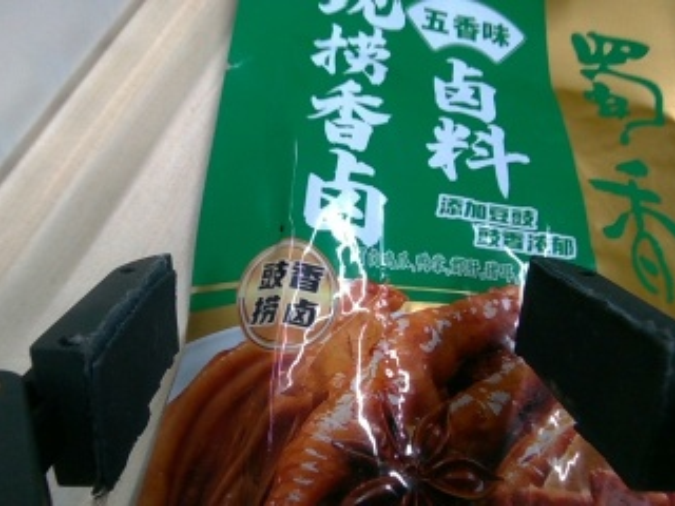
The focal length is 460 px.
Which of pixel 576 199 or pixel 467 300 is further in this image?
pixel 576 199

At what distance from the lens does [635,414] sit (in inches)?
2.76

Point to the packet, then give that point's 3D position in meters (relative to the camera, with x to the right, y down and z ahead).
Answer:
(410, 159), at (0.020, -0.026, 0.126)

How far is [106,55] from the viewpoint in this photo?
13.7cm

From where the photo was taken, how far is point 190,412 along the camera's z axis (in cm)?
9.7

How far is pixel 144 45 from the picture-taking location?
142 mm

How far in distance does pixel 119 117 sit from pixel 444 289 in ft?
0.339

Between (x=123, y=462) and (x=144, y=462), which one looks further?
(x=144, y=462)

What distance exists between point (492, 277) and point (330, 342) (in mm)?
41

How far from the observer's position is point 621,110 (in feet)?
0.493

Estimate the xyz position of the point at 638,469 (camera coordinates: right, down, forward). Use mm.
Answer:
(44, 32, 70)

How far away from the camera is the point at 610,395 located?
0.074 metres

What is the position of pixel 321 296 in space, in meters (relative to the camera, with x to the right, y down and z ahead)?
(-0.004, 0.010, 0.107)

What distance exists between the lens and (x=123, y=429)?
0.069m

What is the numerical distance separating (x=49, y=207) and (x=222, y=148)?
1.89 inches

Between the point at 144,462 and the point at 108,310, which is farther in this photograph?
the point at 144,462

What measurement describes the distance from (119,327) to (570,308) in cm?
7.5

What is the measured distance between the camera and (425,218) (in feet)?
0.391
